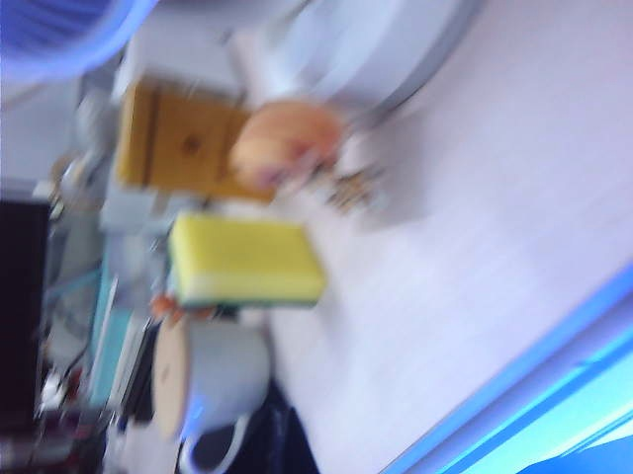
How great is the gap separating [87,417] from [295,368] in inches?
41.99

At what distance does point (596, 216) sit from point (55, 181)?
604mm

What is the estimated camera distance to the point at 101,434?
118.7 cm

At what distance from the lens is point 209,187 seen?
1.346ft

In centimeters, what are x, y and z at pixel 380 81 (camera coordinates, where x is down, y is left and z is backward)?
(-8.3, -3.1, -24.2)

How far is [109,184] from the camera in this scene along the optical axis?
566 millimetres

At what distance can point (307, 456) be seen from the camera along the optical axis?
341mm

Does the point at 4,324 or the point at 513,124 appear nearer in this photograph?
the point at 513,124

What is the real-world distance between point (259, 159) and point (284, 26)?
0.434 feet

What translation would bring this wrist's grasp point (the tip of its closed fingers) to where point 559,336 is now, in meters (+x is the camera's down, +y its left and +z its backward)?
(0.004, -0.105, -0.087)

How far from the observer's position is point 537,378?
19.2 cm

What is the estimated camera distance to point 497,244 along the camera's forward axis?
0.676ft

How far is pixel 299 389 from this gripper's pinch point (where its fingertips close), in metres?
0.279

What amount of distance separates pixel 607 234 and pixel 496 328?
6.2 centimetres

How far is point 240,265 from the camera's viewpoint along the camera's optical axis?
1.017 feet

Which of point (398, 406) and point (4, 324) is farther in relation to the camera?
point (4, 324)

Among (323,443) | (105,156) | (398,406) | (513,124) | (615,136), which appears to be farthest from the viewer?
(105,156)

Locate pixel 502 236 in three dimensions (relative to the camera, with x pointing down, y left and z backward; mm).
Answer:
(0, -82, -204)

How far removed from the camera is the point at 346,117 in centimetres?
27.4

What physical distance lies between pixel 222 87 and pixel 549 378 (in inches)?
18.02

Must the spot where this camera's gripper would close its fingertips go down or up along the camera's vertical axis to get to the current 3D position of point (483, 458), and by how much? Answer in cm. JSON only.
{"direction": "down", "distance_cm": 7.1}

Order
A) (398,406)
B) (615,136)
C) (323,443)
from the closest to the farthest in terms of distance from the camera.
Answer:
(615,136) < (398,406) < (323,443)

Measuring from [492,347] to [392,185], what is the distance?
0.114 m

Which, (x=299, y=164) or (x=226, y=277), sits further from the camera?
(x=226, y=277)

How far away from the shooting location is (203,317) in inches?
15.72

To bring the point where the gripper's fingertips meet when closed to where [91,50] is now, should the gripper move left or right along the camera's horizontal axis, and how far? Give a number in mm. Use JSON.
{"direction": "left", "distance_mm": 100}

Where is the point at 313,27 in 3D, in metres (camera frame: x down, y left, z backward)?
(-0.121, 0.005, -0.262)
